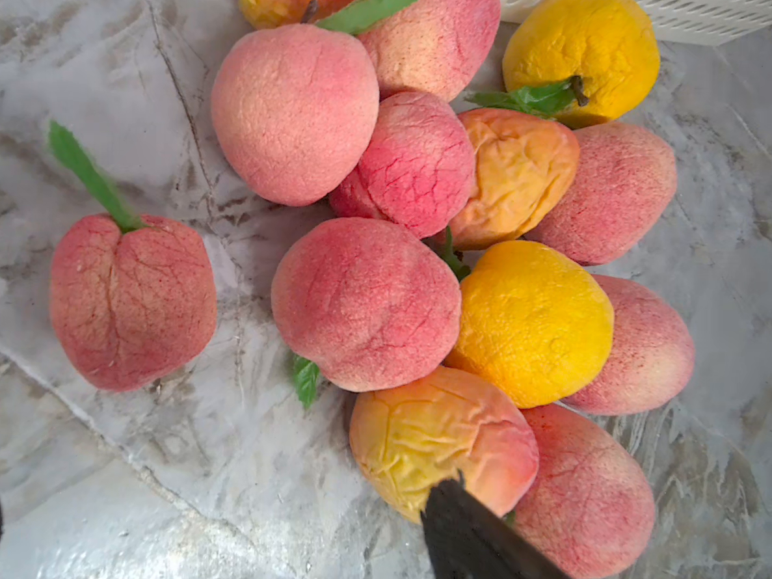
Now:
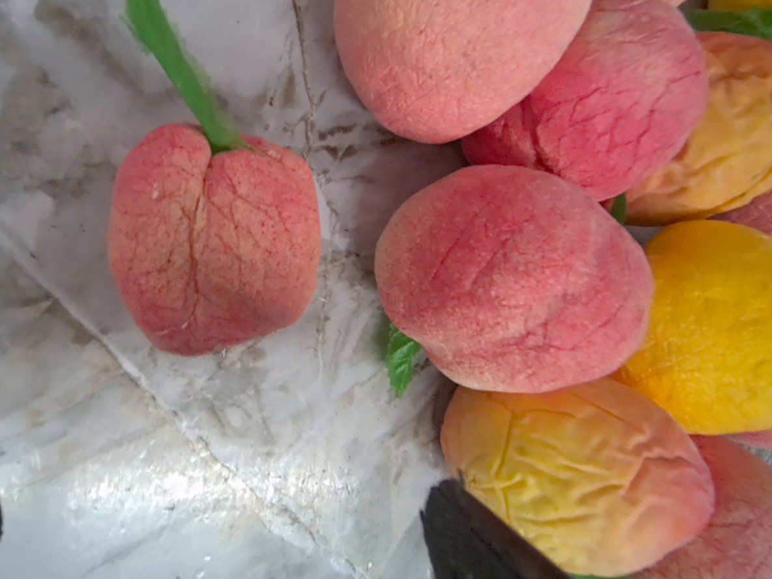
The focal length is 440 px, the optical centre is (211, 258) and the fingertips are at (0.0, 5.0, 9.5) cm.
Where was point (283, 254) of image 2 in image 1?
[177, 300]
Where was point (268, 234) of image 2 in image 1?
[164, 287]
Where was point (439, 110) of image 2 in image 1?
[292, 184]
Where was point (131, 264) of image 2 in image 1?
[65, 321]
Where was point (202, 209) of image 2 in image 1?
[114, 274]
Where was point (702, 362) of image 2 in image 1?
[515, 346]
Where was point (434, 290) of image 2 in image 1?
[307, 315]
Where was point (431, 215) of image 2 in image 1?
[299, 260]
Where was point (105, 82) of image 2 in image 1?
[43, 186]
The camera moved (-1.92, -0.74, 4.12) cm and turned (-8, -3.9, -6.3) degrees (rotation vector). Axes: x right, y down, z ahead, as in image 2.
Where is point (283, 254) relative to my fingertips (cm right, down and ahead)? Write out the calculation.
Match in image 1: (177, 300)
Lens distortion: small
With the camera's turn undone = (177, 300) rotated by (8, 3.9, 6.3) degrees = (206, 236)
Parallax in x = 206 - 283 = -77 px
Pixels from centre = 206 - 211 = -5 px
Depth = (focal length * move right - pixels from centre * move ahead) / parallax = (440 * (-1.92) - (-5) * 4.12) / (-77) = (-844.8 - (-20.6)) / (-77) = -824.2 / (-77) = 10.7 cm
Right of the camera = (x - centre x) * depth / focal length = (283 - 211) * 10.7 / 440 = 1.8 cm
Down from the camera = (y - centre y) * depth / focal length = (254 - 258) * 10.7 / 440 = -0.1 cm
Offset = (right, down, depth) - fingertips = (1.8, -0.1, 10.7) - (0.0, 5.0, 9.5) = (1.8, -5.1, 1.2) cm
Between the fingers? no
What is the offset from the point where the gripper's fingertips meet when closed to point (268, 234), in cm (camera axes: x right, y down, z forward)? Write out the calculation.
Match in image 1: (164, 287)
Lens distortion: small
With the camera's turn undone = (164, 287) rotated by (8, 3.9, 6.3) degrees = (195, 222)
Parallax in x = 195 - 268 = -73 px
Pixels from centre = 195 - 211 = -16 px
Depth = (focal length * move right - pixels from centre * move ahead) / parallax = (440 * (-1.92) - (-16) * 4.12) / (-73) = (-844.8 - (-65.92)) / (-73) = -778.88 / (-73) = 10.7 cm
Right of the camera = (x - centre x) * depth / focal length = (268 - 211) * 10.7 / 440 = 1.4 cm
Down from the camera = (y - centre y) * depth / focal length = (234 - 258) * 10.7 / 440 = -0.6 cm
Offset = (right, down, depth) - fingertips = (1.4, -0.6, 10.7) - (0.0, 5.0, 9.5) = (1.4, -5.6, 1.2) cm
Between the fingers? no
